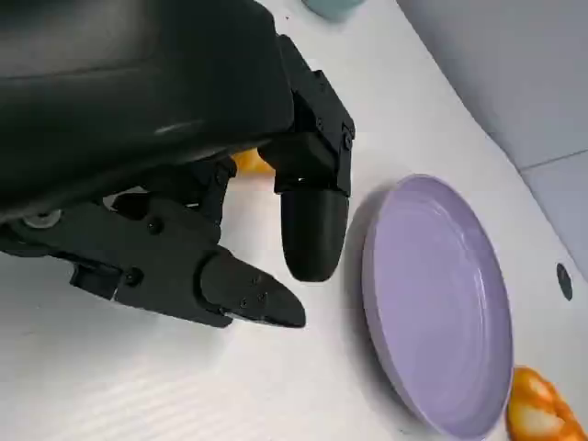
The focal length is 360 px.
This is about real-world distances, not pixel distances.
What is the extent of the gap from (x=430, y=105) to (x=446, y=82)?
72 millimetres

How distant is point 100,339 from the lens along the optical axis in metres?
0.145

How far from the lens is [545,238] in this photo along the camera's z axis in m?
0.526

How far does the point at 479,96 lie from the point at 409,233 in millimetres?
305

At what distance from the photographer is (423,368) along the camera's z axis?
0.867ft

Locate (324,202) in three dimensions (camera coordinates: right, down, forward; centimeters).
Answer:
(0.9, -0.7, 13.0)

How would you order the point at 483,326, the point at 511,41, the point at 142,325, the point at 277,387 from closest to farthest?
the point at 142,325, the point at 277,387, the point at 483,326, the point at 511,41

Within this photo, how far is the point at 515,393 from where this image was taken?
33.3 cm

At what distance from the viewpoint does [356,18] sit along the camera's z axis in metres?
0.332

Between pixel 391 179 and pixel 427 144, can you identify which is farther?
pixel 427 144

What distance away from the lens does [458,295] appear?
1.052ft

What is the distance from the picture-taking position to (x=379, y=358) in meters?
0.224

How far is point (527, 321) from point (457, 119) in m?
0.250

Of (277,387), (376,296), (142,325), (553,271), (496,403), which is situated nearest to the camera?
(142,325)

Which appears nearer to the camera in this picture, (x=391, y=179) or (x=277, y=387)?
(x=277, y=387)

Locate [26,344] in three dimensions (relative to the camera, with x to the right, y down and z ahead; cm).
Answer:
(-9.9, 4.5, 13.0)

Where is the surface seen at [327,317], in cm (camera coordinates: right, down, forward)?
(1.8, 5.9, 22.4)

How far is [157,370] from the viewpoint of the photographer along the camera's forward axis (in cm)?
15.6

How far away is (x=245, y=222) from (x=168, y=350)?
77 mm

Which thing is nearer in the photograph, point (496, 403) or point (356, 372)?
point (356, 372)

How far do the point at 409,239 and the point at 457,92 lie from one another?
1.009 ft

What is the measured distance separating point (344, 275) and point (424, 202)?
12.2 centimetres

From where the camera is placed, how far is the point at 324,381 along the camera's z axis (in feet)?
0.689
